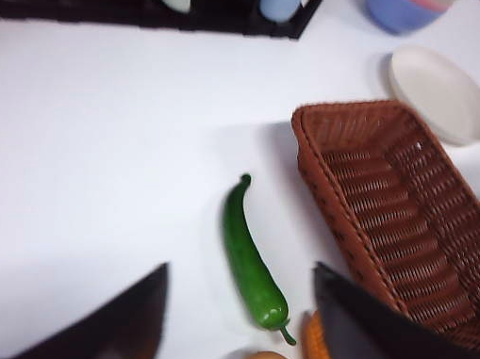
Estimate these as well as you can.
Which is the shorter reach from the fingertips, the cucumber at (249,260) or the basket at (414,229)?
the cucumber

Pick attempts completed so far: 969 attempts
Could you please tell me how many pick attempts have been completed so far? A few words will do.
969 attempts

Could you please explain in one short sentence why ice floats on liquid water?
Ice floats because it is less dense than liquid water.

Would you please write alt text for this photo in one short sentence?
A long green pepper lies on a white table beside a brown woven basket.

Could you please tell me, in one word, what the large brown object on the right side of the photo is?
Basket

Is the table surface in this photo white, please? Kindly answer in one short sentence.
Yes, the table surface is white.

